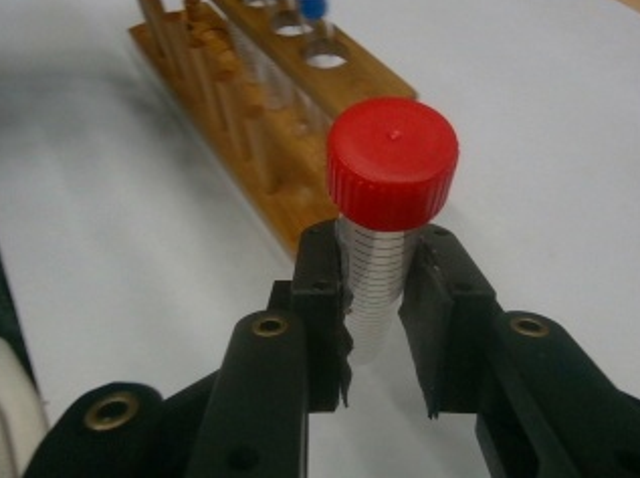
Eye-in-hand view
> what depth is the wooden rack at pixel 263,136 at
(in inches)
Roughly 8.2 inches
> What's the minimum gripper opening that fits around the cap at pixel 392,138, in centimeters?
Roughly 1.7 centimeters
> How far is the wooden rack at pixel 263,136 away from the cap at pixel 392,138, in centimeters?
Roughly 15.6 centimeters
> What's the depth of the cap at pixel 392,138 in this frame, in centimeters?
Roughly 6.1 centimeters
